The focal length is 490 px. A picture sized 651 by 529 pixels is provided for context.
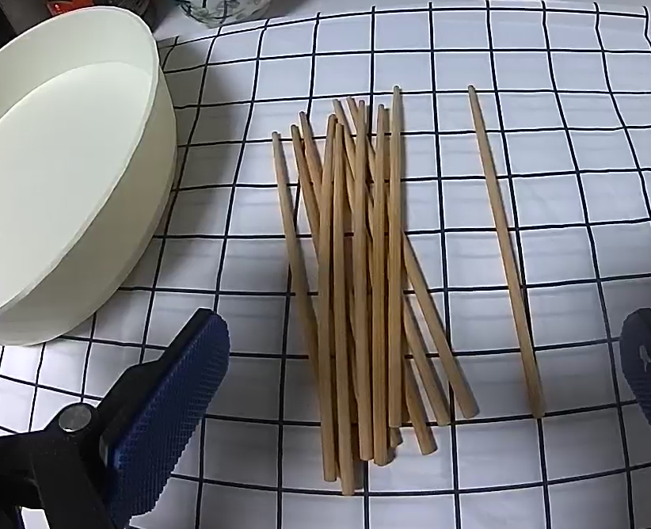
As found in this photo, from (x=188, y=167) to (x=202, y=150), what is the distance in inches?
0.68

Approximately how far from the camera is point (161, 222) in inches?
13.34

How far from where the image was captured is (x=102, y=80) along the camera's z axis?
1.272ft

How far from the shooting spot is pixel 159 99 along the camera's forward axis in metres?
0.292

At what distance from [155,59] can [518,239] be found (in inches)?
10.46

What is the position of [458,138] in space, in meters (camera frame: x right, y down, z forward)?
(0.092, -0.087, 0.323)

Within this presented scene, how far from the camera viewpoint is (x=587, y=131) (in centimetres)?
30.4

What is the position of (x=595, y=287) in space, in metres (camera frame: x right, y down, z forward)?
(0.160, 0.018, 0.261)

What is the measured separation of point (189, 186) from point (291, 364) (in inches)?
6.02

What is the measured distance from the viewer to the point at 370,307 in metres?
0.285

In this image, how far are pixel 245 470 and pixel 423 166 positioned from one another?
0.732 ft

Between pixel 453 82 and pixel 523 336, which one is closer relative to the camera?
pixel 523 336

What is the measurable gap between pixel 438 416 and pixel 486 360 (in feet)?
0.137

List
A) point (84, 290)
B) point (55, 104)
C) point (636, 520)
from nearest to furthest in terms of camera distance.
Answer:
point (636, 520), point (84, 290), point (55, 104)

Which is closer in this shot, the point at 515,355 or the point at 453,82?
the point at 515,355

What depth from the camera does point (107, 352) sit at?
304mm

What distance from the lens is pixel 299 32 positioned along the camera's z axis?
0.371m

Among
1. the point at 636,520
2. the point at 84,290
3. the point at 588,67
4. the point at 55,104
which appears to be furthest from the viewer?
the point at 55,104

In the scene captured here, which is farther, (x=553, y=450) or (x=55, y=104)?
(x=55, y=104)

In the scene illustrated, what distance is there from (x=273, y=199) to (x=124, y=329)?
0.448 ft

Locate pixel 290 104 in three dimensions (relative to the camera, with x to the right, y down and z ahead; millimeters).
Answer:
(-30, -122, 363)

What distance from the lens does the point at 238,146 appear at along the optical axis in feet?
1.162

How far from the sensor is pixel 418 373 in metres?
0.265
